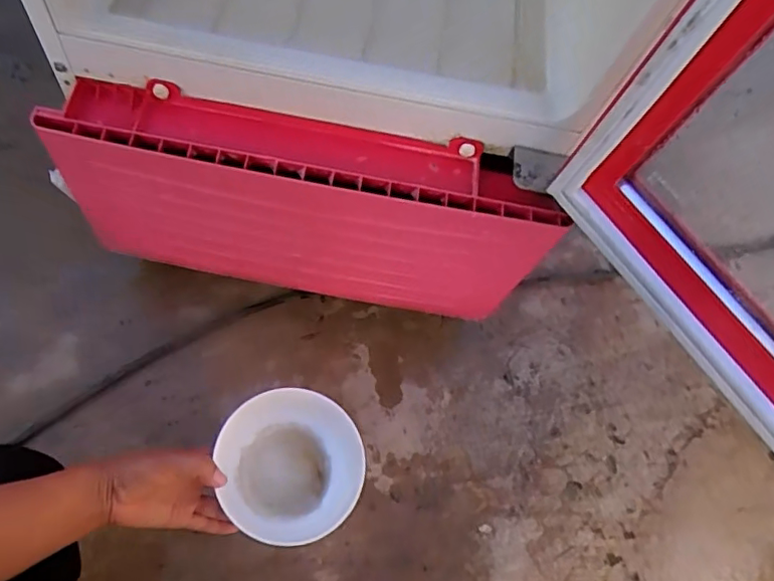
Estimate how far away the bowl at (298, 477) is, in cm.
57.0
